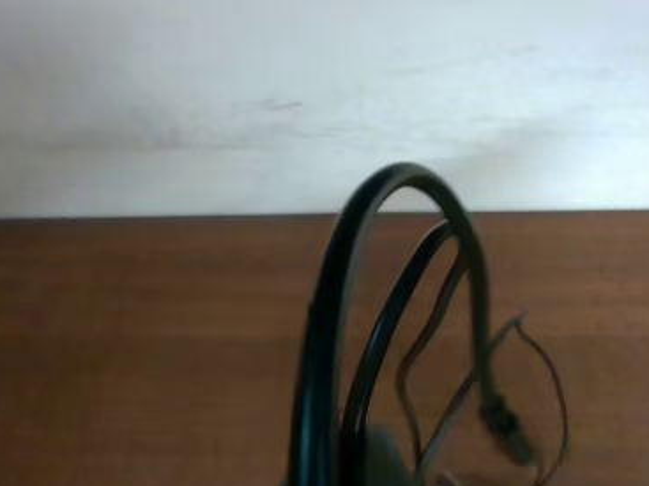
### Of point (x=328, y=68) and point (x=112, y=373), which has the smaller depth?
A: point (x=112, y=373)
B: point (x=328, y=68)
B

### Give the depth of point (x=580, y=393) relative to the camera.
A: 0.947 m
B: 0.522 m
B

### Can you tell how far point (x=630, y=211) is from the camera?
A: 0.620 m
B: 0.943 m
A

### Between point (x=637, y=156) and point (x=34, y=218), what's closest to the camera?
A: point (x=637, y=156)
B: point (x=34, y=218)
A

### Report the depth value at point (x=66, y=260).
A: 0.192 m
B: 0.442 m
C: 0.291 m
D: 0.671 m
D

